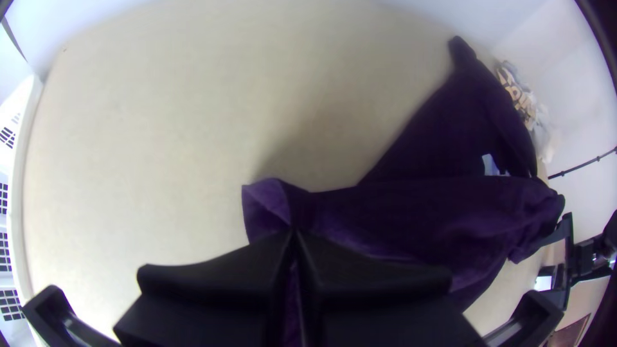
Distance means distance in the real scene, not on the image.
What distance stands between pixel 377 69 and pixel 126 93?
0.931ft

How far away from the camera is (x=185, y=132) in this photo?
17.0 centimetres

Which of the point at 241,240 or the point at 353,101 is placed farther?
the point at 353,101

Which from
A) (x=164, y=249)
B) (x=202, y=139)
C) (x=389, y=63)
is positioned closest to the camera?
(x=164, y=249)

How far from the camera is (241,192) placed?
0.168m

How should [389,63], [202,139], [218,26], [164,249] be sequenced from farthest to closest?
[389,63] > [218,26] > [202,139] > [164,249]

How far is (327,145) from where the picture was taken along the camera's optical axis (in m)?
0.192

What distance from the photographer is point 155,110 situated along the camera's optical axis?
0.169m

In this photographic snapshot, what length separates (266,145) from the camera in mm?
181

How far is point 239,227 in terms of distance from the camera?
162 mm

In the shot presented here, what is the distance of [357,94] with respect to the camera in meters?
0.214

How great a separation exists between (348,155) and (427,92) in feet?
0.554

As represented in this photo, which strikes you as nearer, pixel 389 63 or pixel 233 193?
pixel 233 193

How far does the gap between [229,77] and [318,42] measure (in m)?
0.114

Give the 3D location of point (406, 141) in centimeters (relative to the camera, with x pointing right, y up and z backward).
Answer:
(11.6, 3.7, -20.4)

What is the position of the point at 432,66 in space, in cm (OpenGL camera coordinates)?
(21.9, 17.5, -26.6)

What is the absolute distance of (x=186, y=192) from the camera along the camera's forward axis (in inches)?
6.29

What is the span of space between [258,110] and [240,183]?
67 mm

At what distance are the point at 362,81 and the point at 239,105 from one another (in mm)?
136

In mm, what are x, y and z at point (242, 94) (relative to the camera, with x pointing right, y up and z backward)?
(-46, 75, -188)

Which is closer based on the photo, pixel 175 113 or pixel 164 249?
pixel 164 249

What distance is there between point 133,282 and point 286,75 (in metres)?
0.236

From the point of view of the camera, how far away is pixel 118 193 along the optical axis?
14.6 centimetres
